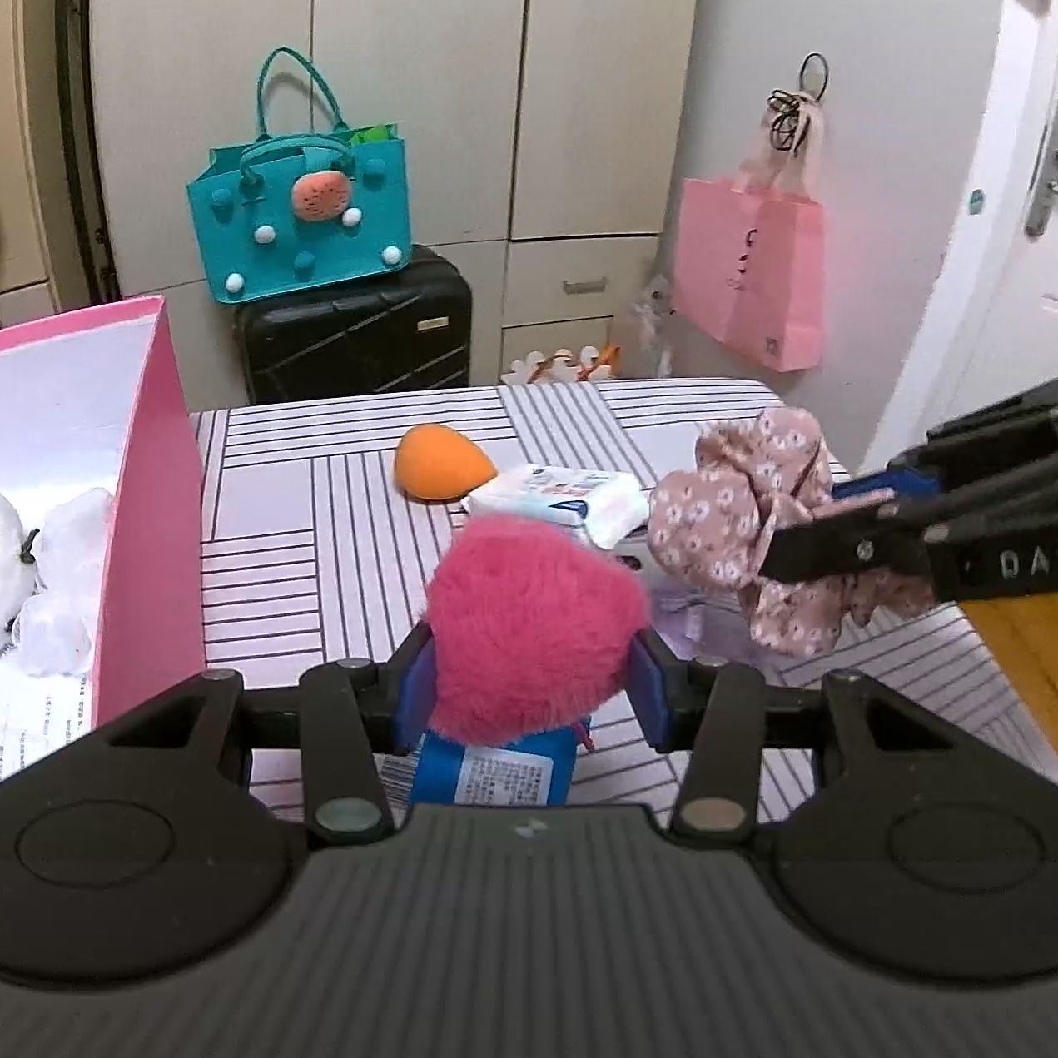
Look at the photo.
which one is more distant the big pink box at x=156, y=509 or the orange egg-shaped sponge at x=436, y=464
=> The orange egg-shaped sponge
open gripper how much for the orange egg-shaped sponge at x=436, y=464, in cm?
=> 5.0 cm
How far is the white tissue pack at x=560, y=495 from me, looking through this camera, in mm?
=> 274 mm
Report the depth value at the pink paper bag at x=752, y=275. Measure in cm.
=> 86.5 cm
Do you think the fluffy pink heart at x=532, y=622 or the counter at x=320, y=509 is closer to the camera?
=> The fluffy pink heart
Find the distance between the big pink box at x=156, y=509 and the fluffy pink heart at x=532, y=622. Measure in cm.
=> 15.3 cm
